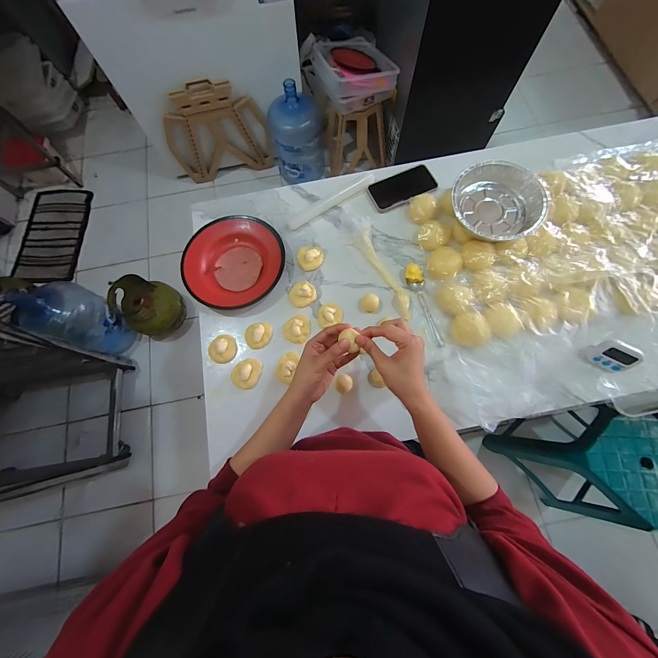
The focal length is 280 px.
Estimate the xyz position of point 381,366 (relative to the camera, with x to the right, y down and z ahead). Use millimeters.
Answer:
(67, 48, 363)

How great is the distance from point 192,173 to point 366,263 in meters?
1.56

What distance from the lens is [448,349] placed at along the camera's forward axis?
53.7 centimetres

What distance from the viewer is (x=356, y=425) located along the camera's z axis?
527 mm

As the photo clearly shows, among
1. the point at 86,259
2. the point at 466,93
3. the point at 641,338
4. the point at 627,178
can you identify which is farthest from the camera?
the point at 86,259

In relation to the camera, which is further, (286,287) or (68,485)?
(68,485)

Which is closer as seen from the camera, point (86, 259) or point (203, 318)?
point (203, 318)

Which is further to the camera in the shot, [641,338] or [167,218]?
[167,218]

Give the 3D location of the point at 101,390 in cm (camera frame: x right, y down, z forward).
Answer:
(-109.7, 29.4, 136.8)

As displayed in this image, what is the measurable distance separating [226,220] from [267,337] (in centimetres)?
27.4

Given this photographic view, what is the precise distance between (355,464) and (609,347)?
52.9cm

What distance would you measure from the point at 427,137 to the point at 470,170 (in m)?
1.34

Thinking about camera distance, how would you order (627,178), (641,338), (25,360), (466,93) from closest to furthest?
(641,338), (627,178), (25,360), (466,93)

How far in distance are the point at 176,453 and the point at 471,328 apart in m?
1.37

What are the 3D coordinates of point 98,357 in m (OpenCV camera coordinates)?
(-0.959, 0.117, 1.177)

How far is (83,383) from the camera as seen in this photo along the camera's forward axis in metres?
1.36

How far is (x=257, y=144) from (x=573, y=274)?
1.64 m

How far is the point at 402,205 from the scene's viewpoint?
634mm

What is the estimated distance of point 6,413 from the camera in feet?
4.23

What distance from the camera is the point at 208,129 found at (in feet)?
4.80

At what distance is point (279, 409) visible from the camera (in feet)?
1.31

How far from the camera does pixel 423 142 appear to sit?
1660 mm

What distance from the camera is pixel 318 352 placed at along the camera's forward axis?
0.41m
